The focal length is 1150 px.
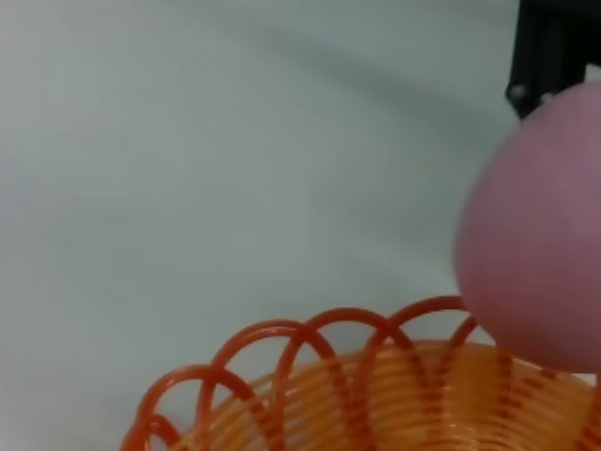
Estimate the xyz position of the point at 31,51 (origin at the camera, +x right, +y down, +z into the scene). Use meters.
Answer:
(-0.121, -0.078, 0.518)

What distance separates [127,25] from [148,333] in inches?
10.55

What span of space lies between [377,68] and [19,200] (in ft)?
0.824

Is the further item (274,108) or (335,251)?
(274,108)

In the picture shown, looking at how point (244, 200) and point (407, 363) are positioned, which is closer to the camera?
point (407, 363)

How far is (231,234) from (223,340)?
68 mm

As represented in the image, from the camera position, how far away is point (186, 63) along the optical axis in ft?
1.793

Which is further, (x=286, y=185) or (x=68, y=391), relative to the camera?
(x=286, y=185)

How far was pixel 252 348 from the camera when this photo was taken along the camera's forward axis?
0.349 metres

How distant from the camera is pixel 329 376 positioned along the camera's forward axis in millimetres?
288

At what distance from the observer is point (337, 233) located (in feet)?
1.401

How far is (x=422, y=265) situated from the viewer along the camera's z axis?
1.374 ft

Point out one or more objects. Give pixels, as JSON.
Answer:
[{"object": "peach", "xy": [573, 229]}]

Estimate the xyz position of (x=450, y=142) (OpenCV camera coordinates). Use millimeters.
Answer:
(69, -38, 530)

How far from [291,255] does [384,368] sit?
112mm

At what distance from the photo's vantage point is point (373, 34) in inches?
25.43

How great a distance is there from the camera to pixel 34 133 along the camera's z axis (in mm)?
447

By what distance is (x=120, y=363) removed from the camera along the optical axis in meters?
0.328
